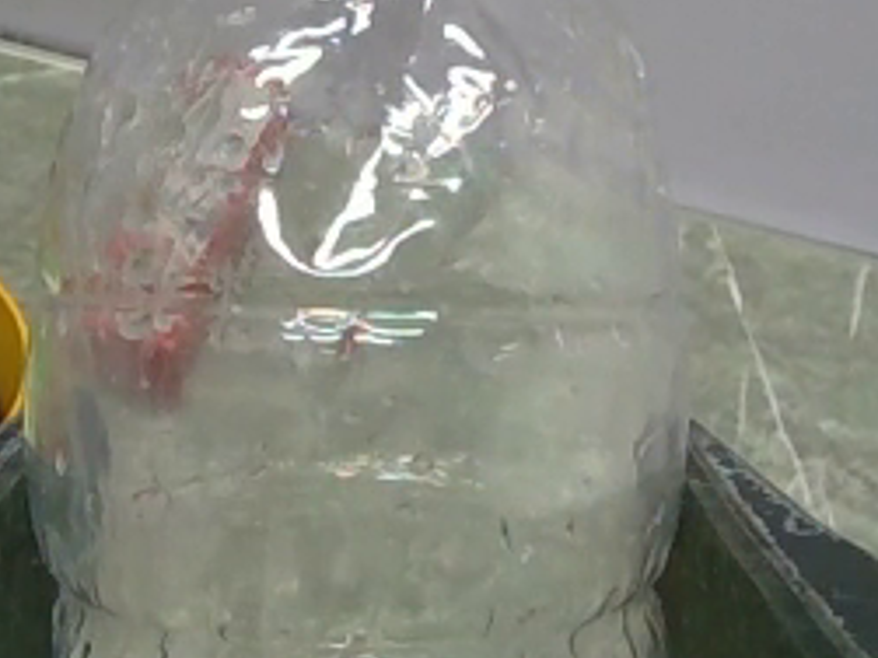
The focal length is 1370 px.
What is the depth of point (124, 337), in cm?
10.4
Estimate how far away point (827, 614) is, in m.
0.090
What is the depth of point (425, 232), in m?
0.101
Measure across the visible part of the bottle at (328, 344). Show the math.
Real span ≈ 5.4 cm
Opposite edges: (36, 344), (680, 344)
Apparent span = 680 − 36 = 644 px
